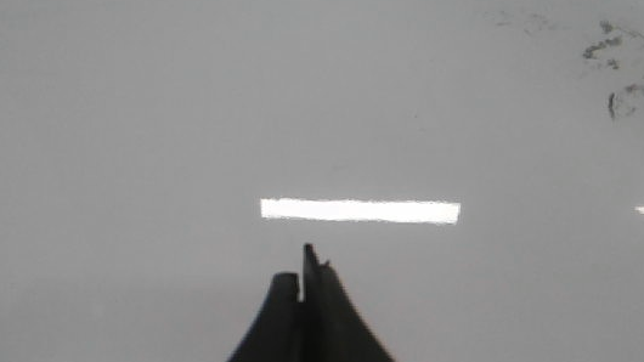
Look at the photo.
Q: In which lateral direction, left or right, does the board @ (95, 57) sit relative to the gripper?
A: left
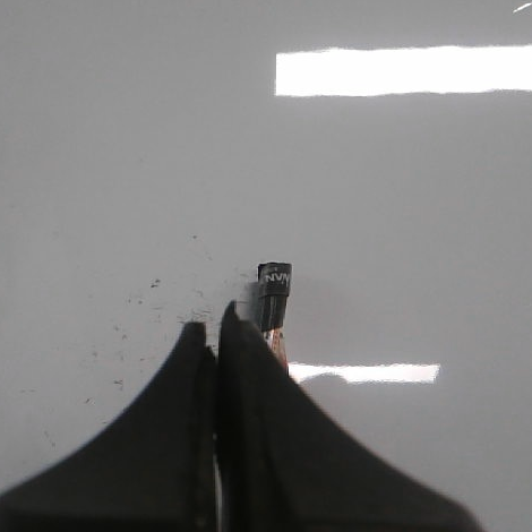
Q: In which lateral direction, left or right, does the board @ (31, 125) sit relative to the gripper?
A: left
